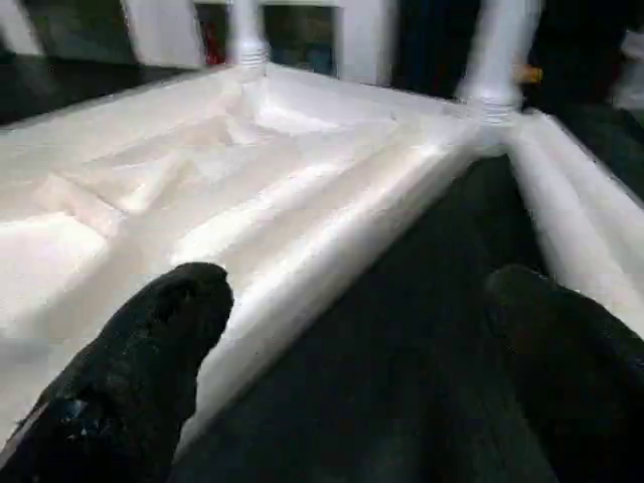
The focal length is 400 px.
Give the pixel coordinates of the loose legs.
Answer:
(492,65)

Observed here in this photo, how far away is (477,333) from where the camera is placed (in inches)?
8.56
